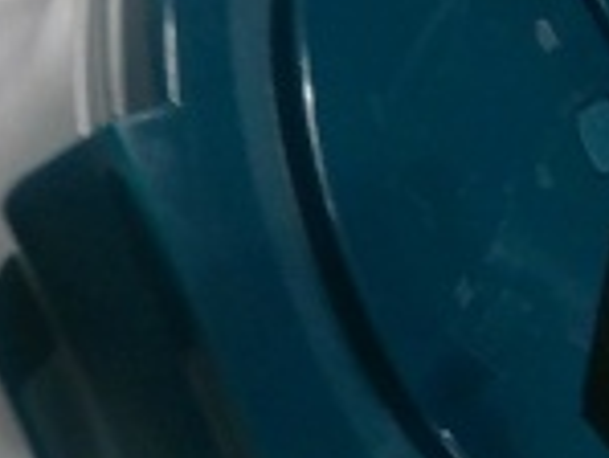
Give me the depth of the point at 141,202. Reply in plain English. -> From the viewpoint of this photo, the point at 141,202 is 7.7cm away.
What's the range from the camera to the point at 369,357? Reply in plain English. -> In camera coordinates, the point at 369,357 has a depth of 10.4cm.
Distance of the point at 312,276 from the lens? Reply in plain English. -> The camera is separated from the point at 312,276 by 9.5cm.
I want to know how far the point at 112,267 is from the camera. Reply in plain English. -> The distance between the camera and the point at 112,267 comes out to 8.0cm.
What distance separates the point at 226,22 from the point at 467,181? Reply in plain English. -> Measured in 3D, the distance from the point at 226,22 to the point at 467,181 is 4.6cm.
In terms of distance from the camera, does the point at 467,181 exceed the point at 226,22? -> Yes.
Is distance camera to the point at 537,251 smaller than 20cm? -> Yes.
